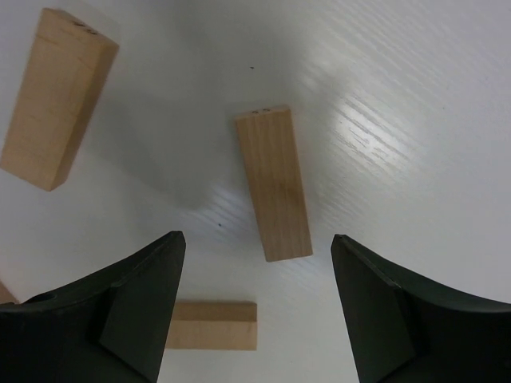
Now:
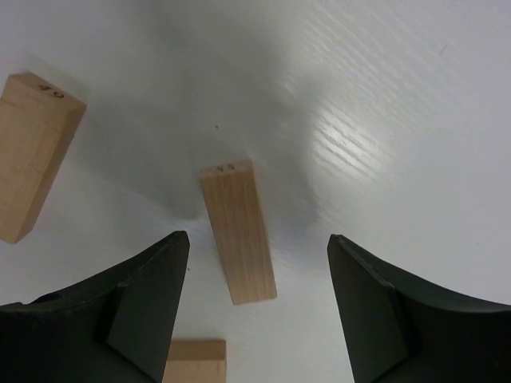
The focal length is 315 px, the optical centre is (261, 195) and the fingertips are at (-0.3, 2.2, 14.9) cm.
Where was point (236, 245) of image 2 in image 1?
[271, 196]
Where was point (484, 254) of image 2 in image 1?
out of view
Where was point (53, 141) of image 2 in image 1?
[87, 80]
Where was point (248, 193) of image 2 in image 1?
[285, 137]
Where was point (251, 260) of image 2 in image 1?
[286, 213]
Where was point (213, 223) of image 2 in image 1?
[248, 170]
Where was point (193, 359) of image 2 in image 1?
[224, 320]
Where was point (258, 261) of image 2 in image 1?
[293, 214]
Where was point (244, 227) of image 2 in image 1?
[279, 175]
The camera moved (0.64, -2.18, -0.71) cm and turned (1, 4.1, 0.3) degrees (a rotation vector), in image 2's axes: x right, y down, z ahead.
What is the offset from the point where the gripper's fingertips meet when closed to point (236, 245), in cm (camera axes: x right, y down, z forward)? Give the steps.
In image 1: (271, 196)
Lens distortion: small
Without the rotation = (271, 196) rotated by (-1, -4.1, -0.3) degrees = (248, 202)
Disparity in y = 202 - 245 = -43 px
Pixels from centre = 202 - 195 = 7 px
Depth = (focal length × move down - pixels from centre × move ahead) / disparity = (315 × (-2.18) - 7 × (-0.71)) / (-43) = (-686.7 - (-4.97)) / (-43) = -681.73 / (-43) = 15.9 cm
Right of the camera = (x - centre x) × depth / focal length = (236 - 261) × 15.9 / 315 = -1.3 cm
Down from the camera = (y - centre y) × depth / focal length = (245 - 195) × 15.9 / 315 = 2.5 cm
From the fingertips = (right, down, depth) - fingertips = (-1.3, 2.5, 15.9) - (-0.3, 2.2, 14.9) = (-1.0, 0.3, 1.0) cm
Would the fingertips close on that exact spot? maybe
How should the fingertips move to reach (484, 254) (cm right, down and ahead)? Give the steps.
In image 1: out of view, so can't triangulate
Depth by eye ≈ 18.1 cm
Right of the camera ≈ 13.0 cm
Down from the camera ≈ 3.4 cm
From the fingertips = (right, down, depth) - fingertips = (13.0, 3.4, 18.1) - (-0.3, 2.2, 14.9) = (13.3, 1.2, 3.2) cm
Would the fingertips close on that exact spot? no
